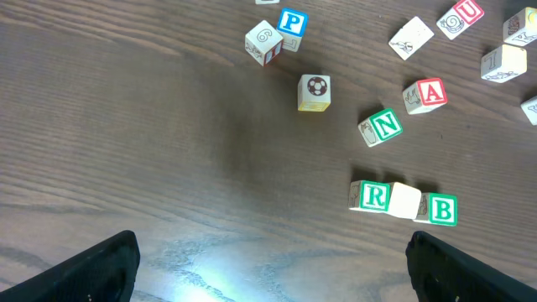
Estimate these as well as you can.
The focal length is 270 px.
Q: Slicing the image top to bottom at a point between the block at 413,36 and the blue-lettered cube at 294,19, would the block at 413,36 be in the left or right half?
A: right
Q: Would the test x < width / 2 evaluate to true for the block at 413,36?
A: no
